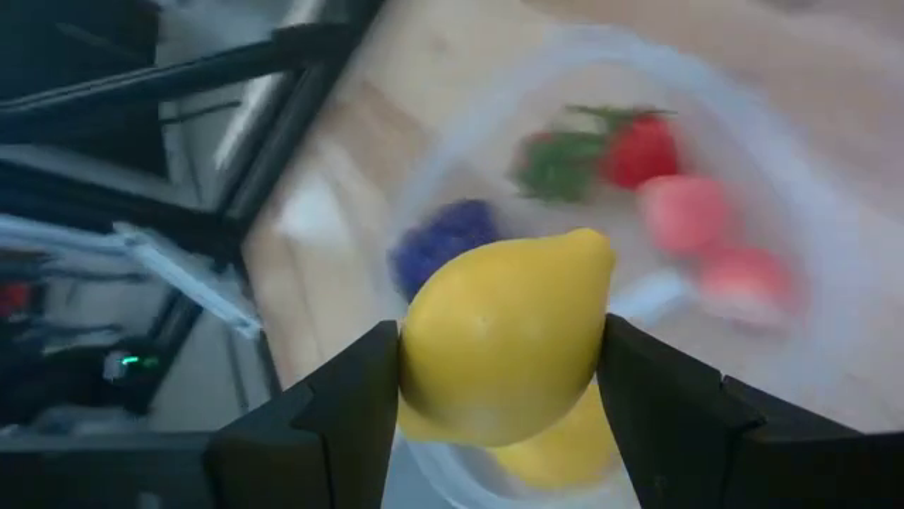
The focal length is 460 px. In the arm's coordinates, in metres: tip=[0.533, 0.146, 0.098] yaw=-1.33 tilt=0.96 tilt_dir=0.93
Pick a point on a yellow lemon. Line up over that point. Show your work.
Yellow lemon: pixel (504, 340)
Going straight down, the gripper lands at: (498, 335)
Gap right in the image ≈ 0.013 m
Gap up in the image ≈ -0.003 m
Image right, in the arm's axes = (cos(yaw), sin(yaw)) = (cos(-1.33), sin(-1.33)) = (0.238, -0.971)
Image up, in the arm's axes = (-sin(yaw), cos(yaw)) = (0.971, 0.238)
Move = gap right · image right + gap up · image up = 0.013 · (0.238, -0.971) + (-0.003) · (0.971, 0.238) = (0.000, -0.013) m
Target = tip + move = (0.533, 0.146) + (0.000, -0.013) = (0.533, 0.133) m
Distance to move = √(0.000² + (-0.013)²) = 0.013 m
Lined up before the move (within 0.02 m)? 0.013 < 0.02, so yes
